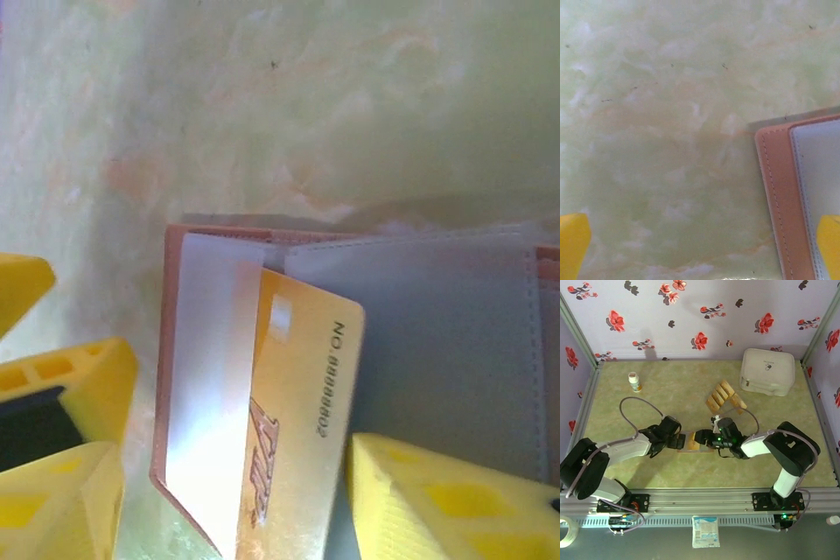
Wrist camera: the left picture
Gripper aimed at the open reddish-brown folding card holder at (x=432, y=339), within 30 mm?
Nope.
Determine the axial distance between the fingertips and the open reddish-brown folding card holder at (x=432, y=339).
1.0 cm.
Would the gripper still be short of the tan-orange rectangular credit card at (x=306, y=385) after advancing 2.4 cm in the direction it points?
Nope.
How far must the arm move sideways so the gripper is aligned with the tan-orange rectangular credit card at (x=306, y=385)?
Right: 1.6 cm.
